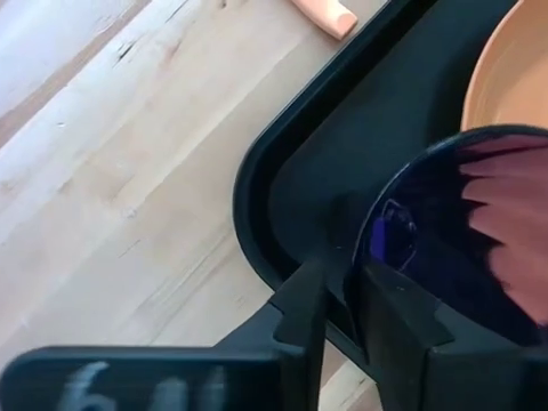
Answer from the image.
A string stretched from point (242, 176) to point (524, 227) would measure 16.0 cm.
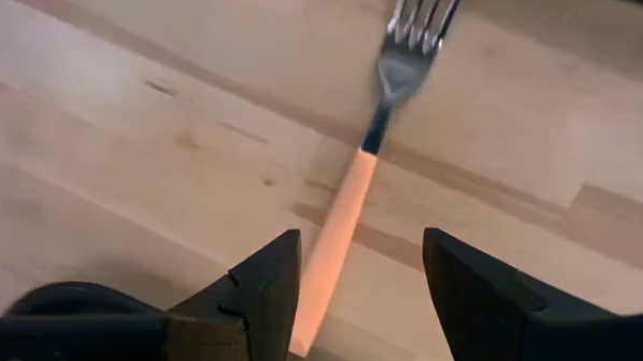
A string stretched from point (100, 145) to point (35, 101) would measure 4.5 cm.
